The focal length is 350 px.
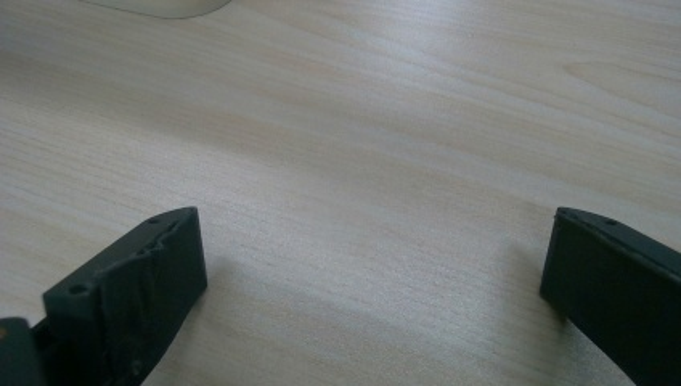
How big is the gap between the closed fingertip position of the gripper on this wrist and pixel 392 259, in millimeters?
17

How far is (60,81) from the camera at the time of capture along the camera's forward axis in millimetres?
135

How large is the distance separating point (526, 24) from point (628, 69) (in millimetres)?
43

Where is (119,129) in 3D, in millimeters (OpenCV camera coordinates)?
(-79, -23, 125)

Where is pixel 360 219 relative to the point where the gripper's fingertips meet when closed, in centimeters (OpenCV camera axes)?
(-0.2, 0.2, -0.2)

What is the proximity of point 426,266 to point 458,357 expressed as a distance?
2.5 cm

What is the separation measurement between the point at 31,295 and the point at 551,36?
0.206 m

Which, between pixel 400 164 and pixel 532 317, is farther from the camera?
pixel 400 164

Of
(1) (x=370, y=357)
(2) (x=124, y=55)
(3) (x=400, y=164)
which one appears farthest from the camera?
(2) (x=124, y=55)

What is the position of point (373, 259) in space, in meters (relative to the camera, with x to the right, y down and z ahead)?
(0.010, 0.020, 0.104)

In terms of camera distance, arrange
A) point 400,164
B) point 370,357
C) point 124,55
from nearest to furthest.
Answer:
1. point 370,357
2. point 400,164
3. point 124,55

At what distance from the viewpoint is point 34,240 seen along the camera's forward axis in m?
0.107

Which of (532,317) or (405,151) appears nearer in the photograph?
(532,317)

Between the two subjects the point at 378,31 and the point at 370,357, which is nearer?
the point at 370,357

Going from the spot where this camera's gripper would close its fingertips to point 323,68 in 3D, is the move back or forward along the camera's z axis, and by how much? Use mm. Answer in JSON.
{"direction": "forward", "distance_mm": 25}

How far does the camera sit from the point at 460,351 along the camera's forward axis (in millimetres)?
93

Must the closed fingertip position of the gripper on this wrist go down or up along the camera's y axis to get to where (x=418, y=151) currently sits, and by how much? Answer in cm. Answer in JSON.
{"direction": "up", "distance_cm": 2.1}

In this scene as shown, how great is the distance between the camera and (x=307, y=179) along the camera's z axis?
116mm

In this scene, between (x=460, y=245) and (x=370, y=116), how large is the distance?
0.055 metres

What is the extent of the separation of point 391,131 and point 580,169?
6.5cm

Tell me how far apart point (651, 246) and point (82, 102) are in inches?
6.83

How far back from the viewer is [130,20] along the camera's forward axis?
15.0 cm

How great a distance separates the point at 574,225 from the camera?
0.243 feet

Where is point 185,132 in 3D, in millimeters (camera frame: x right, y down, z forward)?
(-55, -21, 124)

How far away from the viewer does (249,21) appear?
0.150m

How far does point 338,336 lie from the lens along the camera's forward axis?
0.095 m

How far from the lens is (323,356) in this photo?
93 mm
